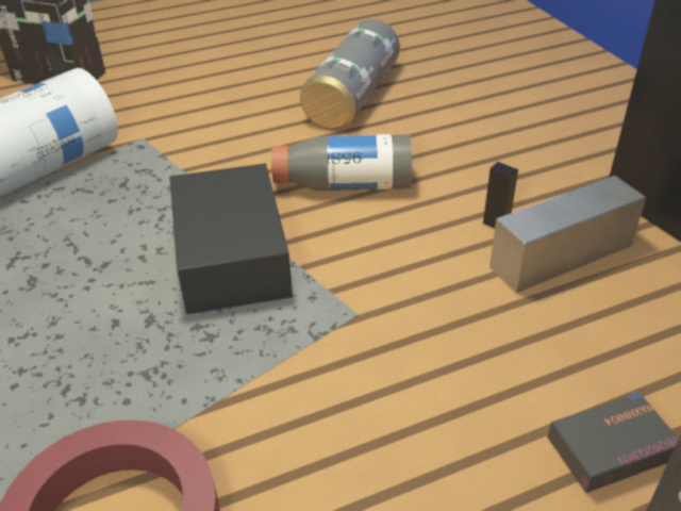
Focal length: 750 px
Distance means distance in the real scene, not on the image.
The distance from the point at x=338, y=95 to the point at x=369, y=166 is 10.1cm.
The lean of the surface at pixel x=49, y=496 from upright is 0°.
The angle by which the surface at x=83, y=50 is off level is 90°.
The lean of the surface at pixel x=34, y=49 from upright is 0°.
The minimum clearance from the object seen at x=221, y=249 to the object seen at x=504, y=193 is 15.5cm.
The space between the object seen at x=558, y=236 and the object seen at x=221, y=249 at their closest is 14.2cm.
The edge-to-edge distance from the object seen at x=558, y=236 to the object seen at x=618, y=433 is 11.0cm.
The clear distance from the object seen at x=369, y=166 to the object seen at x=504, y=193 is 6.2cm.
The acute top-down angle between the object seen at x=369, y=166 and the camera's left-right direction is 1°.
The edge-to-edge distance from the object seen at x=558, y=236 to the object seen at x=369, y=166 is 9.7cm.
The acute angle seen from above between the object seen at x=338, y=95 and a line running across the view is 68°.
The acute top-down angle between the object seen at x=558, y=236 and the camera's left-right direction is 28°.
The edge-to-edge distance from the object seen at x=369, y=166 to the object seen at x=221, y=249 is 1.2cm.
